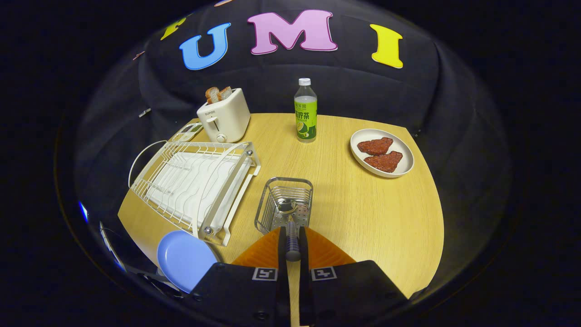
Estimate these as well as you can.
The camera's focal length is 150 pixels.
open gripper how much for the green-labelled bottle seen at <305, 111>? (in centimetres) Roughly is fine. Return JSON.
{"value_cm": 6}
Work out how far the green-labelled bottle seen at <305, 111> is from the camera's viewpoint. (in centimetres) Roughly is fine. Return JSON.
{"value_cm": 35}
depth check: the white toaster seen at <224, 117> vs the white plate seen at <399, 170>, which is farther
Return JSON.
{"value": "white toaster"}
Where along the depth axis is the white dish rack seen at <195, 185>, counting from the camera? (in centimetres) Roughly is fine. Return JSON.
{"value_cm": 33}
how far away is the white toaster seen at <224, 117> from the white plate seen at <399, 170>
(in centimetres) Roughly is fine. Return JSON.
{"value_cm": 52}
